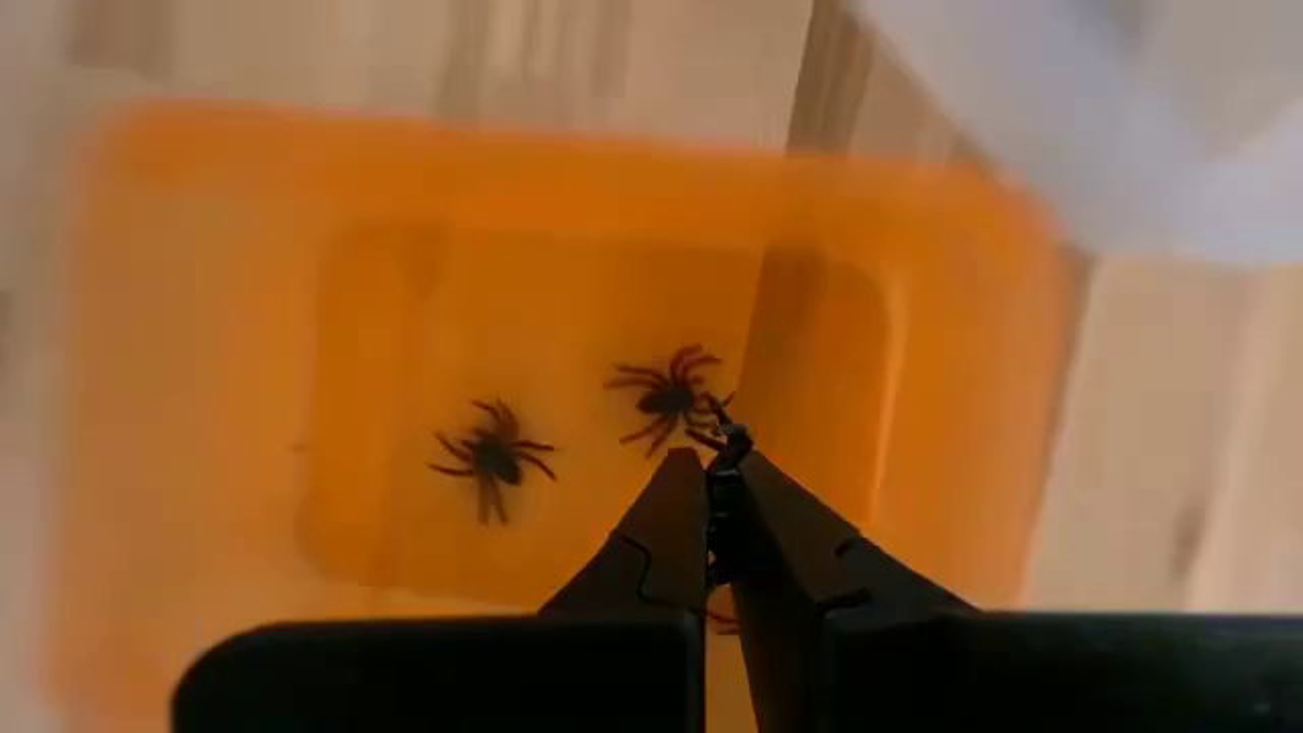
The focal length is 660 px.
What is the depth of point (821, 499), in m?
0.18
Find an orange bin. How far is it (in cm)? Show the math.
Pixel: (204, 324)
Endpoints: (73, 413), (1040, 464)
Size in the image = √((1040 − 73)² + (464 − 413)²) = 968 px
True size ≈ 27.9 cm
Depth = focal length × true size / size in the image = 660 × 27.9 / 968 = 19.0 cm
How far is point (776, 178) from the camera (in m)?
0.18
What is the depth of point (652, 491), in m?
0.09
